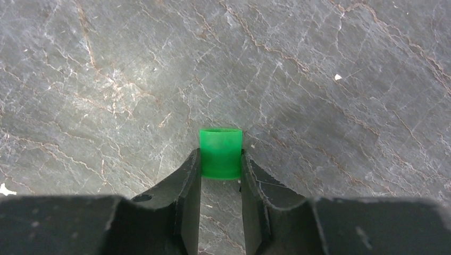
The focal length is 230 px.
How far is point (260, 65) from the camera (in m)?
0.151
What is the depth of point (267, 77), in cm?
15.2
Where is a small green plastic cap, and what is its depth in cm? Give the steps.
Pixel: (221, 140)
Edges: (200, 154), (240, 154)
Span in the image = 240 - 200 = 40 px
Actual span ~ 2.5 cm
Depth = focal length * actual span / span in the image = 230 * 2.5 / 40 = 14.4 cm
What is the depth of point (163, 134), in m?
0.152
